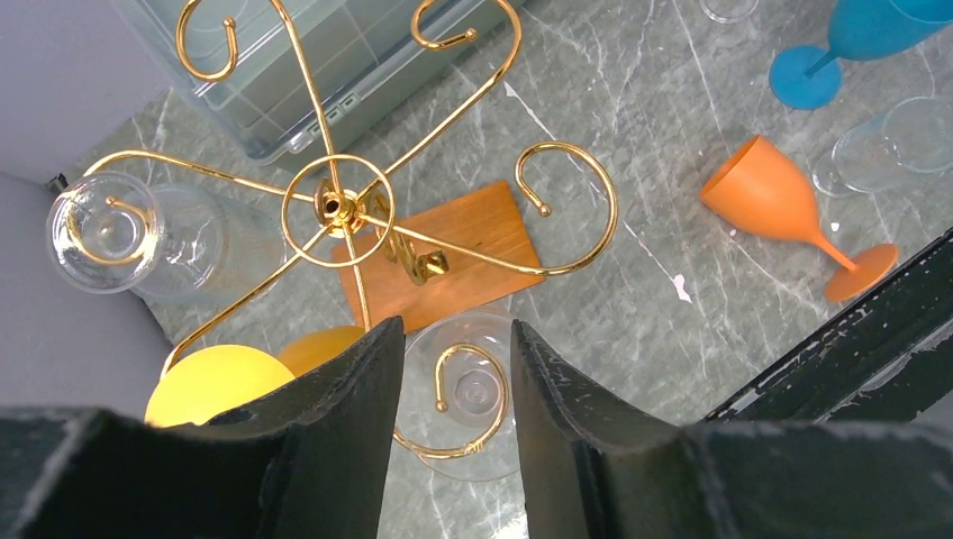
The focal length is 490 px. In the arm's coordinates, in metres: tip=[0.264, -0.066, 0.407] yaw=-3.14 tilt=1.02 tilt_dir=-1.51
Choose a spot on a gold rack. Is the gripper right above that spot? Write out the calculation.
Gold rack: at (348, 210)
Spot straight below the gripper: (504, 336)
Gap right in the picture ≈ -0.063 m
Gap up in the picture ≈ 0.058 m
Picture right, in the arm's axes = (cos(yaw), sin(yaw)) = (cos(-3.14), sin(-3.14)) = (-1.000, -0.002)
Picture up, in the arm's axes = (-sin(yaw), cos(yaw)) = (0.002, -1.000)
Move = gap right · picture right + gap up · picture up = -0.063 · (-1.000, -0.002) + 0.058 · (0.002, -1.000) = (0.063, -0.058) m
Target = tip + move = (0.264, -0.066) + (0.063, -0.058) = (0.327, -0.124) m
Length of the move = √(0.063² + (-0.058)²) = 0.086 m
Lined up (within 0.02 m)? 0.086 ≥ 0.02, so no
